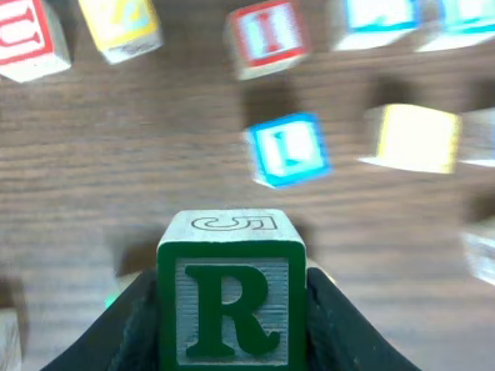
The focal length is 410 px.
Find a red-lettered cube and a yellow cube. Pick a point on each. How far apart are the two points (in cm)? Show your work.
Red-lettered cube: at (20, 34), depth ≈ 18.5 cm
Yellow cube: at (115, 3), depth ≈ 19.0 cm
Gap across the image ≈ 4.5 cm
Depth gap = 19.0 - 18.5 = 0.5 cm
Distance = √(gap across the image² + depth gap²) = √(4.5² + 0.5²) = 4.5 cm
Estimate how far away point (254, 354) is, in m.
0.075
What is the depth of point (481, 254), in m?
0.226
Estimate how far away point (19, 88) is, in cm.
21.4
